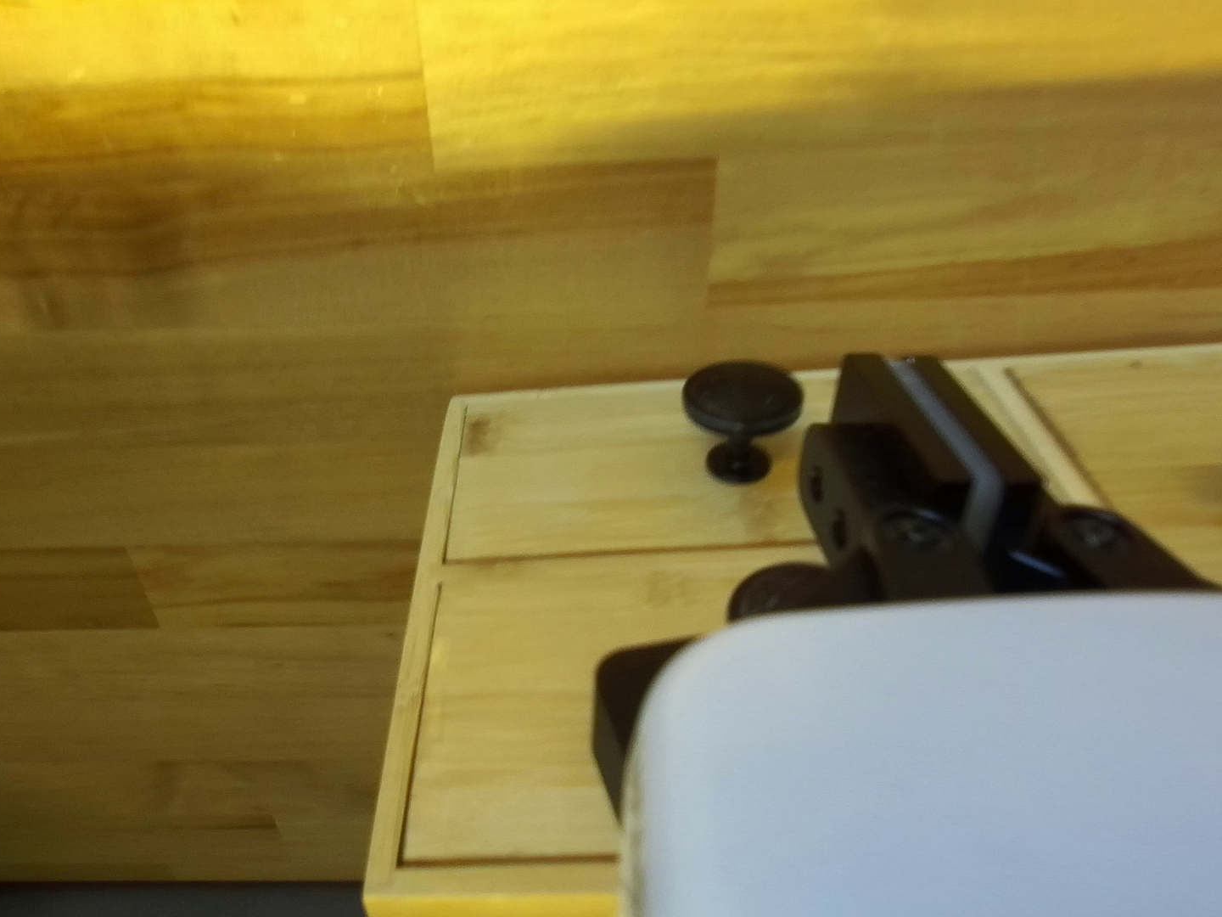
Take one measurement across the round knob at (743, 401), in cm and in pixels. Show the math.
Actual size ≈ 3.1 cm
Opposite edges: (728, 361), (769, 468)
Size in the image = √((769 − 728)² + (468 − 361)²) = 115 px
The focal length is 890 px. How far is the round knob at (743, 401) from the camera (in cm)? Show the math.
Depth = focal length × actual size / size in the image = 890 × 3.1 / 115 = 24.0 cm
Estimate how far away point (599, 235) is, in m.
0.256
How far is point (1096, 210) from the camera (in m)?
0.247
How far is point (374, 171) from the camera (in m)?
0.247
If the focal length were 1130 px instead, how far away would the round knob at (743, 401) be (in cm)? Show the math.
Depth = focal length × actual size / size in the image = 1130 × 3.1 / 115 = 30.5 cm
